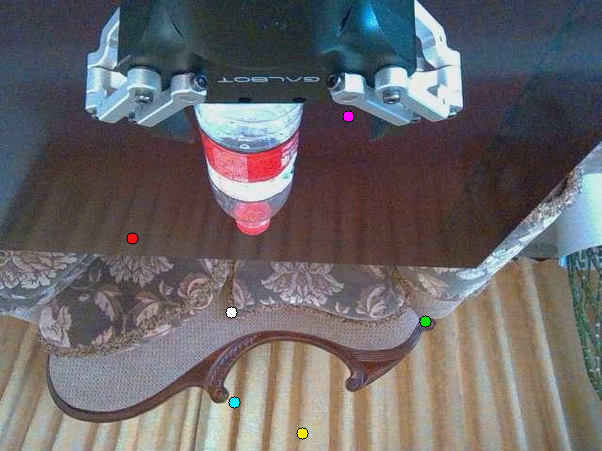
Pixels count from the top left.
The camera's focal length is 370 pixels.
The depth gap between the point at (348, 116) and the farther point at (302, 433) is 1.62 meters.
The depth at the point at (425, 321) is 1.57 meters.
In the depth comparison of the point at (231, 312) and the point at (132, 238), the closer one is the point at (132, 238).
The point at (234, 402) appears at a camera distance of 1.98 meters.
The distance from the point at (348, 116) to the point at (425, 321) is 1.47 meters.
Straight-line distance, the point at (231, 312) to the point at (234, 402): 0.75 meters.
